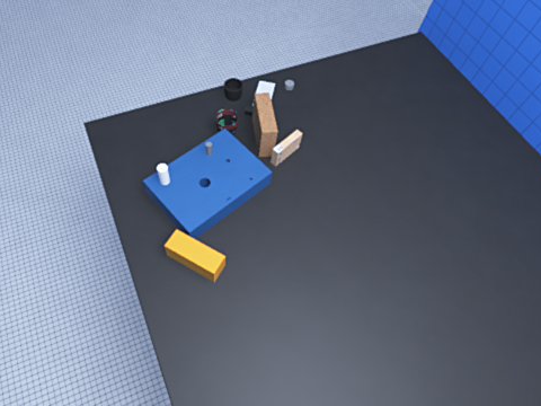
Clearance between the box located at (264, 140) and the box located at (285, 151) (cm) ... 0.8
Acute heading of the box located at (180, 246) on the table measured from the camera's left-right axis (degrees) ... 28
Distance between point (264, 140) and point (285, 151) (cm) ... 5.9
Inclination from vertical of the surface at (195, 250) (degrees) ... 90
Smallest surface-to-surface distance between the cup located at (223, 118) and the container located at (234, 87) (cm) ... 7.3
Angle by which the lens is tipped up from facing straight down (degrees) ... 31
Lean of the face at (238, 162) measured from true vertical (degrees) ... 90
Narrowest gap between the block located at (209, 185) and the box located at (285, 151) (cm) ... 4.0
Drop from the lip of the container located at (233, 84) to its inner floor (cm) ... 2.7
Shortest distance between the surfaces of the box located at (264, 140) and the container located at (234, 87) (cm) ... 6.8
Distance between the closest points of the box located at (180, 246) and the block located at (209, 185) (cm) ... 0.7
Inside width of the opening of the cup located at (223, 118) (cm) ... 4.7
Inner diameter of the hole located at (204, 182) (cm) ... 2.4
